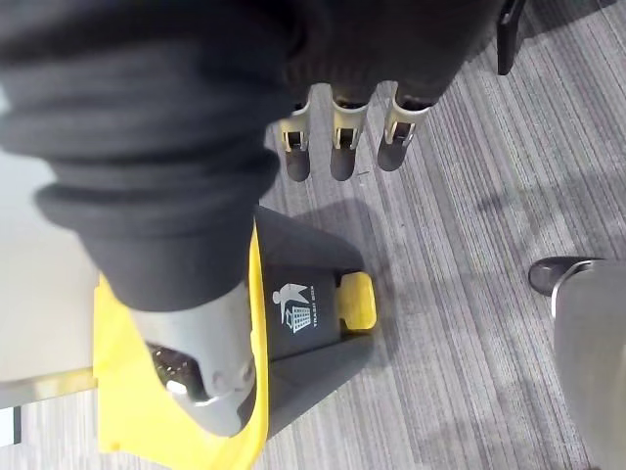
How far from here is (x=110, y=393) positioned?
0.381 m

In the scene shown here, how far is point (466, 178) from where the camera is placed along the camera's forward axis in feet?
1.795

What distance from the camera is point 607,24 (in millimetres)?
455

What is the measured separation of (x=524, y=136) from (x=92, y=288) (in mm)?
763

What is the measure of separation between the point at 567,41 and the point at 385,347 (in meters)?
0.622

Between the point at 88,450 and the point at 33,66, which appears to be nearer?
the point at 33,66

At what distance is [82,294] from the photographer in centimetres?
46.4

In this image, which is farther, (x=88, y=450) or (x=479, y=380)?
(x=88, y=450)

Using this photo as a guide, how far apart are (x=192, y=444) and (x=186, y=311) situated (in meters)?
0.293

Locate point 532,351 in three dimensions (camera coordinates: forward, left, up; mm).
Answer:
(465, -360, -168)

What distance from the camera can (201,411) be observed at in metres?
0.081

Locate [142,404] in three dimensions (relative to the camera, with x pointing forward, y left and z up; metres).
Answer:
(0.336, 0.185, -0.182)

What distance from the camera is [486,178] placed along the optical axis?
0.528 metres

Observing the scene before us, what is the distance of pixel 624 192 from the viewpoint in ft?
1.395

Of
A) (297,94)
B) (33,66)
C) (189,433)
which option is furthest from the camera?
(189,433)

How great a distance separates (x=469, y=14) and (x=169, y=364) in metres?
0.103

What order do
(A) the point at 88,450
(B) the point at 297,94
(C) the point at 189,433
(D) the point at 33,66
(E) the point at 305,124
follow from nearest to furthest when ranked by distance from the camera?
1. (D) the point at 33,66
2. (B) the point at 297,94
3. (E) the point at 305,124
4. (C) the point at 189,433
5. (A) the point at 88,450

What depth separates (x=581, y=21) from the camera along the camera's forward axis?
47.6cm

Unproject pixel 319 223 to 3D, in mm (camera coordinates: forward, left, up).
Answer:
(717, -35, 53)

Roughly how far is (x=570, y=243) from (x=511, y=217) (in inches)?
3.50

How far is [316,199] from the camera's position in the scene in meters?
0.732

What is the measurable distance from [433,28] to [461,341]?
22.17 inches

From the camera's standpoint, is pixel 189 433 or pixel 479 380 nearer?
pixel 189 433
